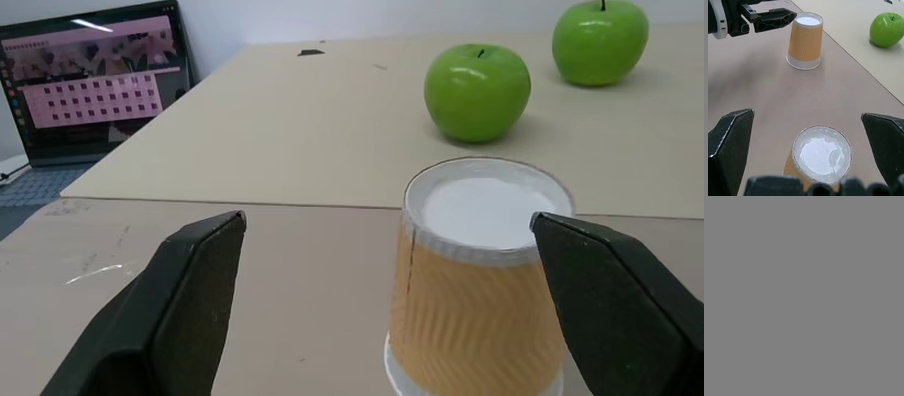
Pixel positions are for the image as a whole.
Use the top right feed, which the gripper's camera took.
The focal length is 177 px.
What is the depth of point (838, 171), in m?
0.142
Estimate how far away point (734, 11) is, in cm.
23.8
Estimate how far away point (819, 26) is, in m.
0.303
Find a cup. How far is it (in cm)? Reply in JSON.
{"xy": [822, 153], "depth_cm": 15.2}
